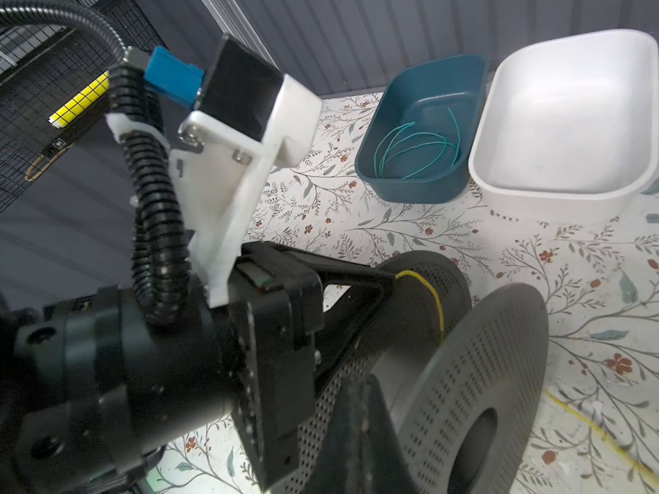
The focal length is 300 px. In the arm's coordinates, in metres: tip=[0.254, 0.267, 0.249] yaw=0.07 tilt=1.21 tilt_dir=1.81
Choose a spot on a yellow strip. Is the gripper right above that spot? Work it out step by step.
Yellow strip: pixel (646, 473)
Spot straight below the gripper: (396, 413)
Offset right in the picture: about 0.119 m
Offset up in the picture: about -0.014 m
Picture right, in the arm's axes = (cos(yaw), sin(yaw)) = (cos(0.07), sin(0.07)) = (0.998, 0.070)
Picture up, in the arm's axes = (-sin(yaw), cos(yaw)) = (-0.070, 0.998)
Move = offset right * picture right + offset up * picture up = 0.119 * (0.998, 0.070) + (-0.014) * (-0.070, 0.998) = (0.120, -0.006) m
Target = tip + move = (0.254, 0.267) + (0.120, -0.006) = (0.374, 0.261) m
Distance to move = sqrt(0.120^2 + (-0.006)^2) = 0.120 m
Lined up (within 0.02 m)? 0.120 >= 0.02, so no
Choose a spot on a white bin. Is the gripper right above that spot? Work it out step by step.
White bin: pixel (567, 141)
Spot straight below the gripper: (396, 413)
Offset right in the picture: about 0.193 m
Offset up in the picture: about 0.294 m
Picture right, in the arm's axes = (cos(yaw), sin(yaw)) = (cos(0.07), sin(0.07)) = (0.998, 0.070)
Picture up, in the arm's axes = (-sin(yaw), cos(yaw)) = (-0.070, 0.998)
Move = offset right * picture right + offset up * picture up = 0.193 * (0.998, 0.070) + 0.294 * (-0.070, 0.998) = (0.172, 0.307) m
Target = tip + move = (0.254, 0.267) + (0.172, 0.307) = (0.426, 0.574) m
Distance to move = sqrt(0.172^2 + 0.307^2) = 0.352 m
Lined up (within 0.02 m)? 0.352 >= 0.02, so no
